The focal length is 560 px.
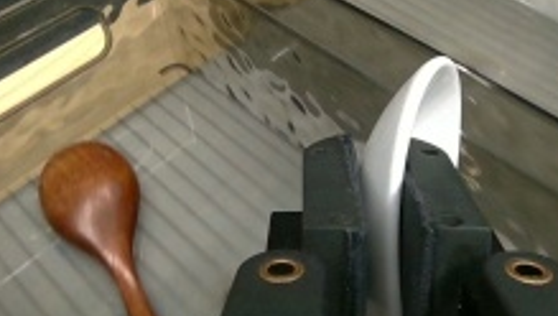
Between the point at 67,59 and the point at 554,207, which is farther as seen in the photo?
the point at 67,59

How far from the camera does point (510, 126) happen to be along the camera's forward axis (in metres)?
0.191

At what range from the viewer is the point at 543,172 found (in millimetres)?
190

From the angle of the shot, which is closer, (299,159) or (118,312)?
(118,312)

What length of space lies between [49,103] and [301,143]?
12.0cm

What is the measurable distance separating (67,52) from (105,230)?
0.084m

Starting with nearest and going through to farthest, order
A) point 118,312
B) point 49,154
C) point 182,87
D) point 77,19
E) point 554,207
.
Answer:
point 554,207, point 118,312, point 77,19, point 49,154, point 182,87

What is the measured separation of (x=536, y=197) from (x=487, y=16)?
17.9 cm

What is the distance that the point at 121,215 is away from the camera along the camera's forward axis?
24.7cm

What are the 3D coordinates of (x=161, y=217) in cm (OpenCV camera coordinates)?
(-5.3, 2.7, 25.7)

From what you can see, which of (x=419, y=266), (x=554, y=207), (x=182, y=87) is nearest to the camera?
(x=419, y=266)

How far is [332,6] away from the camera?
227 mm

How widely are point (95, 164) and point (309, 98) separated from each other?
102 mm

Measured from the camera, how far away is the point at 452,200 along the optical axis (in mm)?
81

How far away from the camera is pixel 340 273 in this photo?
3.10 inches

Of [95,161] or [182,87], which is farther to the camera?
[182,87]

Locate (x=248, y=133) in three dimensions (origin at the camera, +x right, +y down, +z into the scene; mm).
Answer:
(-15, -12, 282)

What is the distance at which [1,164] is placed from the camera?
0.264 meters

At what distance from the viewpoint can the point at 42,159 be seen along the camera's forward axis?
0.276 metres

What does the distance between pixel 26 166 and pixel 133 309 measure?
97mm

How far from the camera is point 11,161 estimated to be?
26.7 centimetres

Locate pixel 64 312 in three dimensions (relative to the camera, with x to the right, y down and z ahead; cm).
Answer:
(-8.6, 6.3, 23.2)

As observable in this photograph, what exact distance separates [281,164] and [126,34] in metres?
0.099
